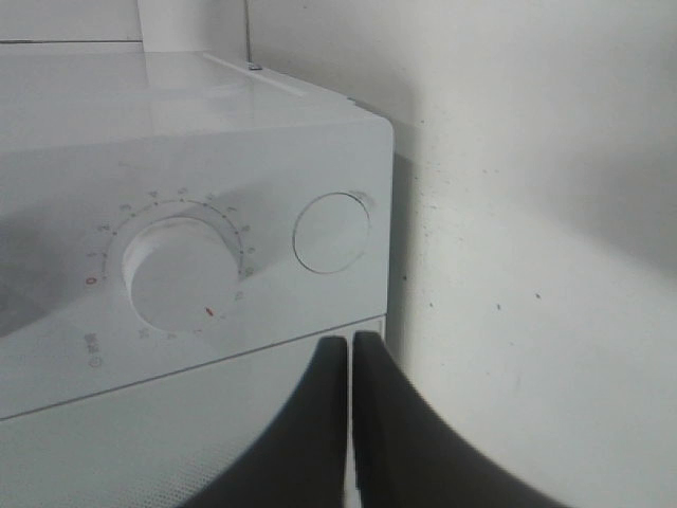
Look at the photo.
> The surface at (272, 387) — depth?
Roughly 0.23 m from the viewpoint.
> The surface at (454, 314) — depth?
Roughly 0.23 m from the viewpoint.
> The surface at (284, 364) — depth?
Roughly 0.23 m from the viewpoint.
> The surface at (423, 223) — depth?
Roughly 0.24 m from the viewpoint.
